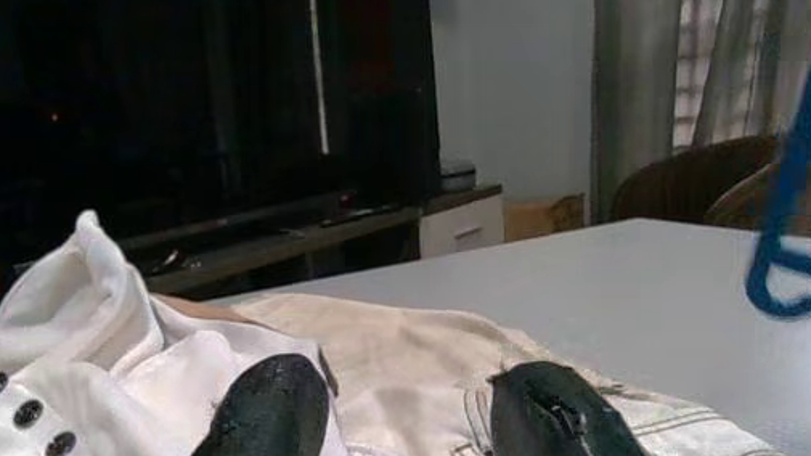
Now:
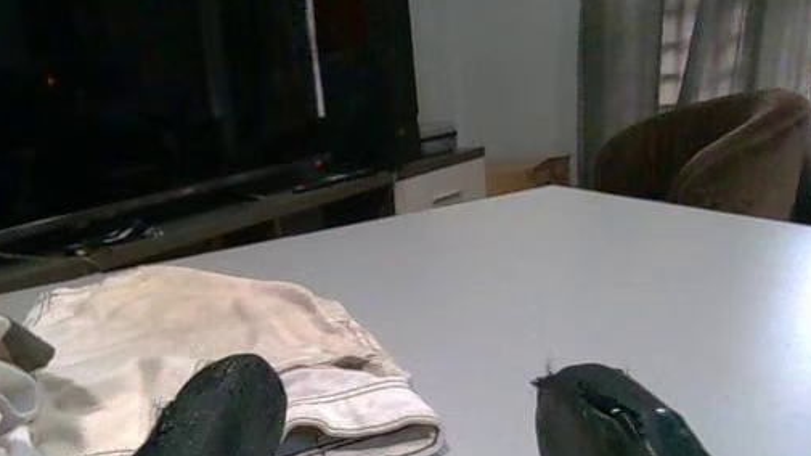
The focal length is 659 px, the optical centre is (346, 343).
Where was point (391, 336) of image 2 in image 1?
[592, 365]
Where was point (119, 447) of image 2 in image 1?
out of view
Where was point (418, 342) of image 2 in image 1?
[628, 372]
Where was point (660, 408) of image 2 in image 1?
on the gripper
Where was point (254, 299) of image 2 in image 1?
[419, 328]
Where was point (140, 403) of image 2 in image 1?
[398, 436]
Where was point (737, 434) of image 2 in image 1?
out of view
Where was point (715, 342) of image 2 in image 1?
out of view
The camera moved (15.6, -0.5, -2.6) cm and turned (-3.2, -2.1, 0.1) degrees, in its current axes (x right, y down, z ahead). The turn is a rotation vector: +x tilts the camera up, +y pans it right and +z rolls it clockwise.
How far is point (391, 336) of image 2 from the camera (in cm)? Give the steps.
Match in image 1: (592, 365)
Lens distortion: small
With the camera's turn undone = (592, 365) rotated by (3.2, 2.1, -0.1) degrees = (620, 328)
Shift in x = 620 - 391 = 229 px
Pixels from centre = 620 - 346 = 274 px
Depth = (focal length * move right - pixels from centre * move ahead) / shift = (659 * 15.6 - 274 * (-2.6)) / 229 = (10280.4 - (-712.4)) / 229 = 10992.8 / 229 = 48.0 cm
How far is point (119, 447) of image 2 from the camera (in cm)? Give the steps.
Match in image 1: out of view, so can't triangulate
Depth: about 33.4 cm
